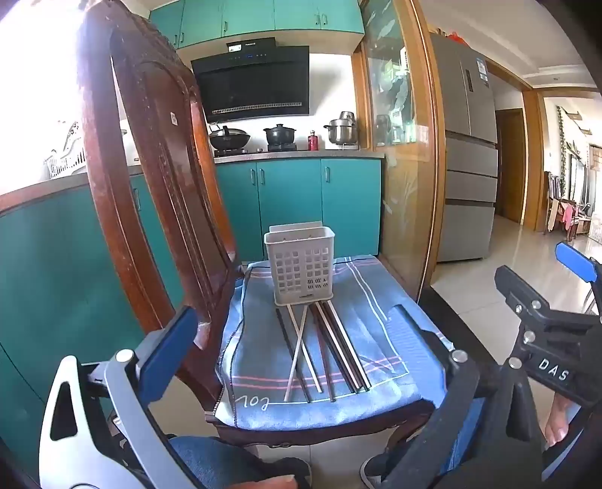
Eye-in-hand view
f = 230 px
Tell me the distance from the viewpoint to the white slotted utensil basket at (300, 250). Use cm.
47.4
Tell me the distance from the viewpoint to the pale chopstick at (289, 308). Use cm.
49.9
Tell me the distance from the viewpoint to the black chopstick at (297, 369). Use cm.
33.5
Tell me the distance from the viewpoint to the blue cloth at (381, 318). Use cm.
42.2
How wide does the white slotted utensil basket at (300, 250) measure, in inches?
5.2
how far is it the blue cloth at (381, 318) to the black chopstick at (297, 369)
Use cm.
19.8
